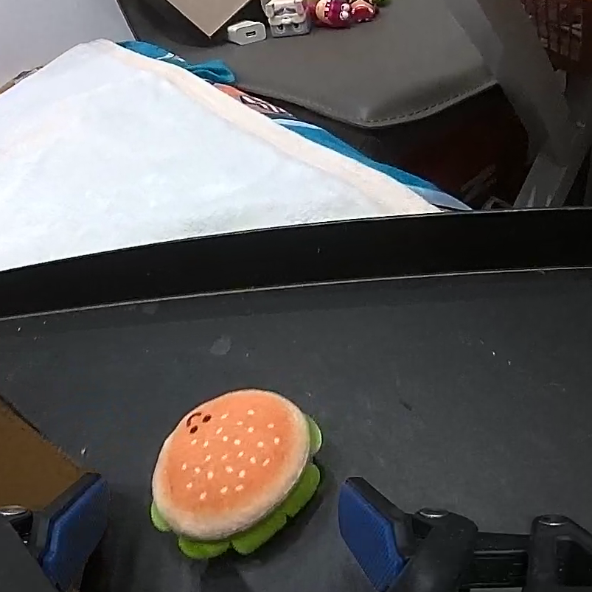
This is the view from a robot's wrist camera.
Operator: In the picture, would the burger plush be moved right or left to get to the black tray at (501,370)?
Robot: right
Operator: Tell me whether the black tray at (501,370) needs to go down or up in the image to reach the burger plush.
Robot: down
Operator: Is the burger plush less than 40 mm in width? (yes/no)
Robot: No
